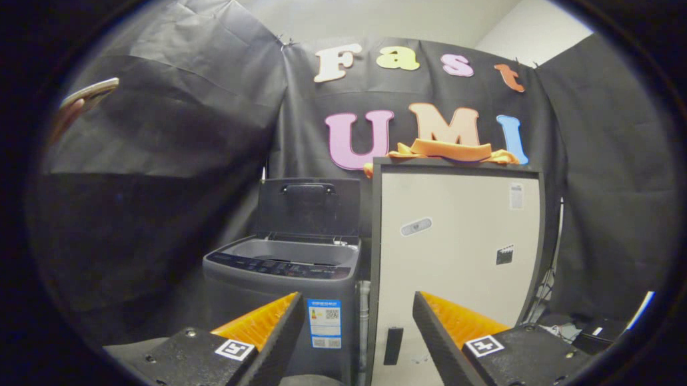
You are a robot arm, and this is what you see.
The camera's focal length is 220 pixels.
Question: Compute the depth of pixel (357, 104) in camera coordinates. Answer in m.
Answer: 0.913 meters or so.

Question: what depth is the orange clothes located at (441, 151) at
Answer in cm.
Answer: 33.4 centimeters from the camera.

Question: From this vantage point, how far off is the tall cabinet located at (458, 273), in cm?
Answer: Maybe 33.2 centimeters.

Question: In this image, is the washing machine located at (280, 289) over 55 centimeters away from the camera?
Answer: No.

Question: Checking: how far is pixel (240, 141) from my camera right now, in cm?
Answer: Approximately 71.0 centimeters.

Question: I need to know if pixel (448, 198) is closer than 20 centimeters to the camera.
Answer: No.

